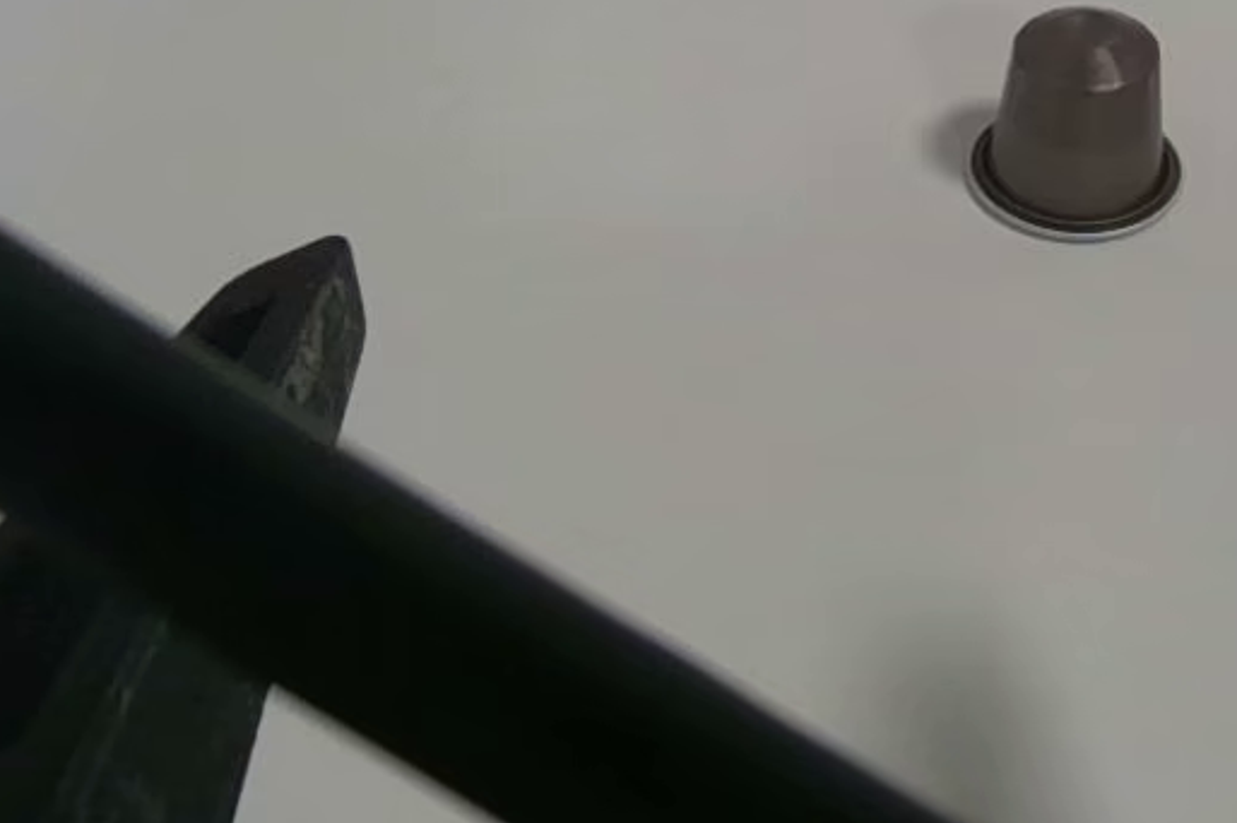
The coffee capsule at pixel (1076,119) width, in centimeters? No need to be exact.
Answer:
3
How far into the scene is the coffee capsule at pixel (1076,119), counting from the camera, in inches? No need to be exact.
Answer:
11
